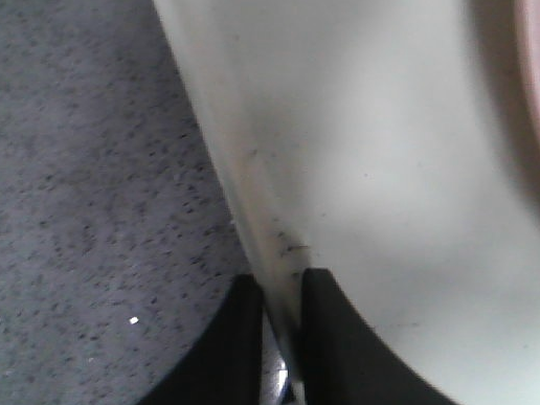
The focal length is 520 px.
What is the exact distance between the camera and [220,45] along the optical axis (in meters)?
0.13

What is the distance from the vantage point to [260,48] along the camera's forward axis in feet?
0.42

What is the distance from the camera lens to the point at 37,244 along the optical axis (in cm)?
24.5

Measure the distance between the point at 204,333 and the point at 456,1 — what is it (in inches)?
4.01

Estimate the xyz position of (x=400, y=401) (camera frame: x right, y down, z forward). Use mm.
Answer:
(17, 26, 71)

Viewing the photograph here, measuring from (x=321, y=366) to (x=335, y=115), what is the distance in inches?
2.62

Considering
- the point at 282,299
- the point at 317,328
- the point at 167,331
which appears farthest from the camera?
the point at 167,331

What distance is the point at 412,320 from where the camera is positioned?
14.1 centimetres

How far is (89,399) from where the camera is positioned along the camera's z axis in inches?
9.41

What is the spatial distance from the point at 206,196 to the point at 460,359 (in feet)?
0.42

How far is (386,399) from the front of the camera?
0.07m

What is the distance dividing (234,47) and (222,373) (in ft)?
0.27

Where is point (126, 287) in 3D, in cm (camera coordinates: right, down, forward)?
(-6.6, 3.9, 24.1)

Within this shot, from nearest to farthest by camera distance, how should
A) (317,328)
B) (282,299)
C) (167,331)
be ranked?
(317,328)
(282,299)
(167,331)

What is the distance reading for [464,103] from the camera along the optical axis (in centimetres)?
13.3

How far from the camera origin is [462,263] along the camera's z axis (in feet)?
0.46

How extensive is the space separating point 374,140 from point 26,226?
0.18 meters

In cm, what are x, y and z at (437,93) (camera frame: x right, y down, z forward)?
(4.4, -2.8, 13.3)

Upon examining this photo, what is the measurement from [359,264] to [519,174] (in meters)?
0.05

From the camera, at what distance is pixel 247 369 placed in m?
0.08

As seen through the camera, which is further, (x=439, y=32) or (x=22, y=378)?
(x=22, y=378)

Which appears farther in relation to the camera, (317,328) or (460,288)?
(460,288)
